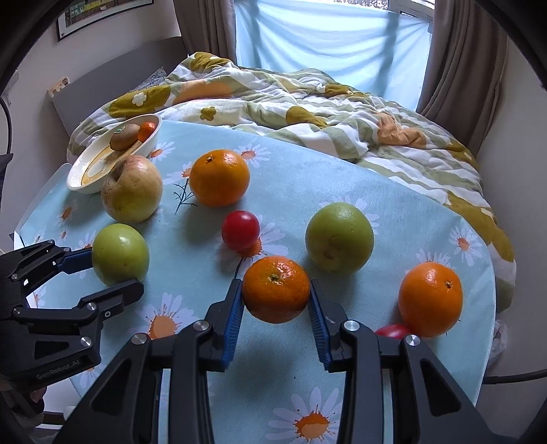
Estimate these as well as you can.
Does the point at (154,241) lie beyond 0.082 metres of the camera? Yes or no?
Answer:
Yes.
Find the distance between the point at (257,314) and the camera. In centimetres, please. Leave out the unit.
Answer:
10.2
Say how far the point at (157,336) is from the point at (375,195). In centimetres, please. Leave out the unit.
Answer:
24.9
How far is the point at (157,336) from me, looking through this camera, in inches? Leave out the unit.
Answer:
5.2
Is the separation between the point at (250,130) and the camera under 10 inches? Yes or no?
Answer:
No.
